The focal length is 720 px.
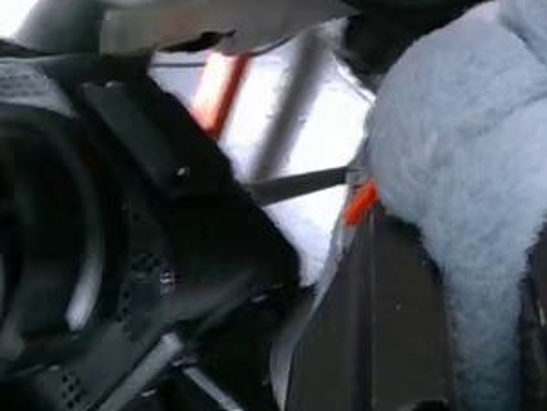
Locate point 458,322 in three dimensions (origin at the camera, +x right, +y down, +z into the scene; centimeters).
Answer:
(1.8, 1.2, 7.1)

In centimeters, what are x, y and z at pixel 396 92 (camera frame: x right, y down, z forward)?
(1.4, -1.3, 8.3)

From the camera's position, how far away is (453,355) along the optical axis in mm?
65

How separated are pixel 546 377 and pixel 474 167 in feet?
0.072

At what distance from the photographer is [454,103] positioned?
0.077 m

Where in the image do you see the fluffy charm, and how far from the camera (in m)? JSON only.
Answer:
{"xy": [542, 112], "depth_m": 0.077}

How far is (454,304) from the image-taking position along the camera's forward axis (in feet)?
0.232

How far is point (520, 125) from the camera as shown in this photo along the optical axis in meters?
0.075

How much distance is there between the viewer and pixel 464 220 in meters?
0.071

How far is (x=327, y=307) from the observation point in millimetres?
75

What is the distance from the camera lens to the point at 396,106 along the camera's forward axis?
0.082m

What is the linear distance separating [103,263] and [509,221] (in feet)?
0.466

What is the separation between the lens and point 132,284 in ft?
0.658
